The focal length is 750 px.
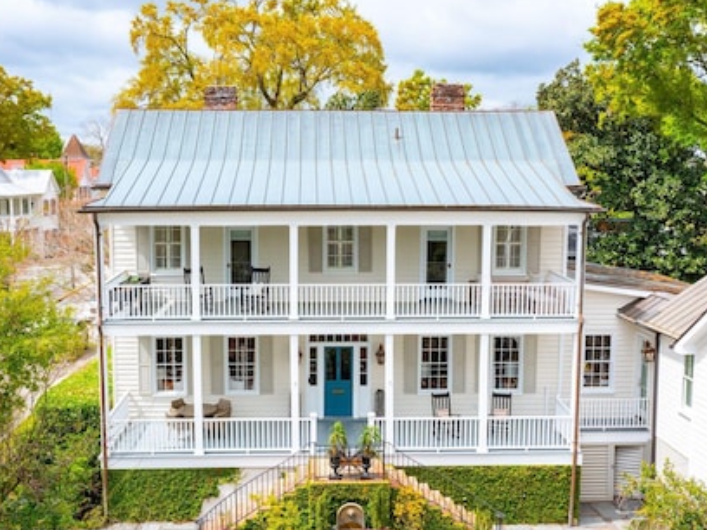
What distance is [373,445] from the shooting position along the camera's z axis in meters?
16.8

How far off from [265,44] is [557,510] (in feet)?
80.3

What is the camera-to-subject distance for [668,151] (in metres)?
26.8

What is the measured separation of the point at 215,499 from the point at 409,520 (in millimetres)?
4488

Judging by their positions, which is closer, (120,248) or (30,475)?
(30,475)

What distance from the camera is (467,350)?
63.2 feet

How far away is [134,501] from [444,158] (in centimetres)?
1152

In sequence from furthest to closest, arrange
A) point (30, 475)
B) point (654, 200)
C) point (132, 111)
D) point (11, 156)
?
point (11, 156), point (654, 200), point (132, 111), point (30, 475)

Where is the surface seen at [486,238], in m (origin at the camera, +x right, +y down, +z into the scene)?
(3.00, -0.61, 17.06)

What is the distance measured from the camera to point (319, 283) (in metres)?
19.1

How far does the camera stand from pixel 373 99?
34.2 m

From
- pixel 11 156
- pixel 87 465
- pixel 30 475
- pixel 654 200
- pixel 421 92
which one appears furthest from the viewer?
pixel 11 156

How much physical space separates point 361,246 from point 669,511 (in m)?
11.6

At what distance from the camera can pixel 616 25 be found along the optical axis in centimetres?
2529

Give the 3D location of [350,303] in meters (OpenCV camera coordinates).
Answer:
(-0.07, 0.96, 18.30)

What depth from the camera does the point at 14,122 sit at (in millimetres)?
61185

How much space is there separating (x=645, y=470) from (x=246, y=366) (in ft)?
37.8

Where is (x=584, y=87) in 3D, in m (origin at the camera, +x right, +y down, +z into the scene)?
(8.70, -6.68, 28.53)

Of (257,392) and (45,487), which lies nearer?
(45,487)

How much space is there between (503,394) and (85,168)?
69.1 meters

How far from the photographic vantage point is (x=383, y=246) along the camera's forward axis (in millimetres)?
19254

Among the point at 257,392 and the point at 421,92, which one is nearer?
the point at 257,392

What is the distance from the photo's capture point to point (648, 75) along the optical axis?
2573 centimetres
